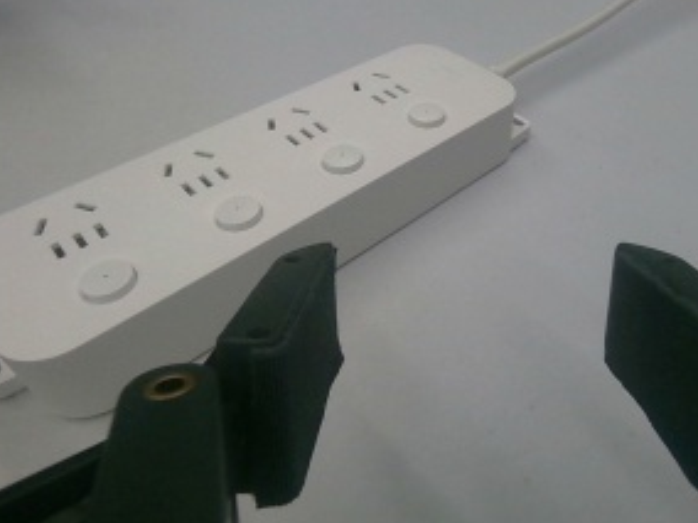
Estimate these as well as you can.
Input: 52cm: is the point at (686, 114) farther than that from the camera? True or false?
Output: False.
